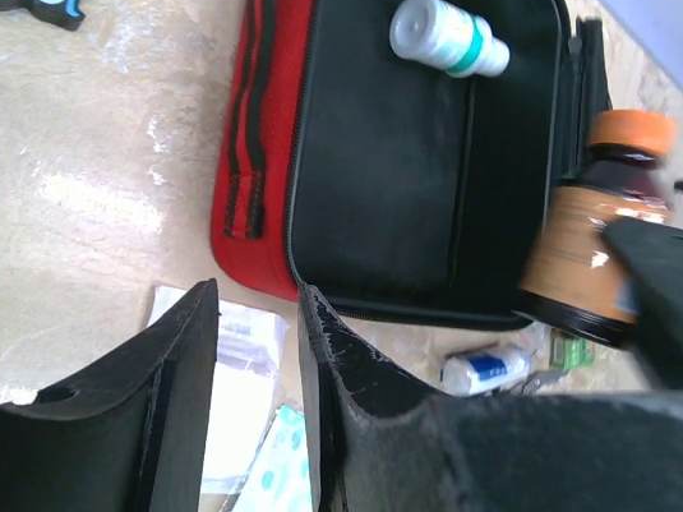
Measured in 3D, the distance from the white bottle located at (x=435, y=33) to the brown bottle located at (x=577, y=289) is twenty-one centimetres.
Of the two, the white bottle located at (x=435, y=33) and the brown bottle located at (x=577, y=289), the farther is the white bottle.
The true width of the white bottle located at (x=435, y=33) is four centimetres.
